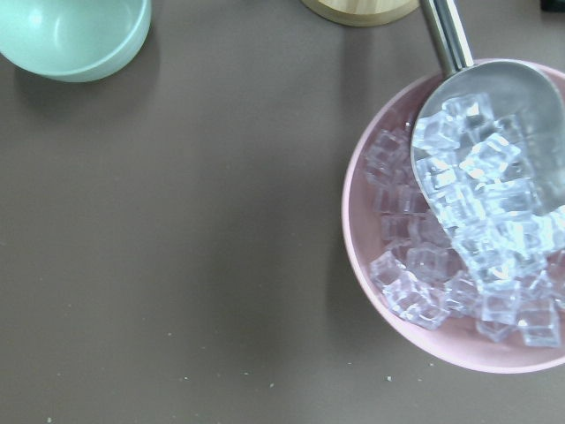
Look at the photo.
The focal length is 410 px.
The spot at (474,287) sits 28.3 centimeters from the camera.
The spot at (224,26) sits 37.7 centimeters from the camera.
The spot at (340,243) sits 35.9 centimeters from the camera.
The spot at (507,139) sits 26.4 centimeters from the camera.
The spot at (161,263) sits 36.0 centimeters from the camera.
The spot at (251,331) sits 35.4 centimeters from the camera.
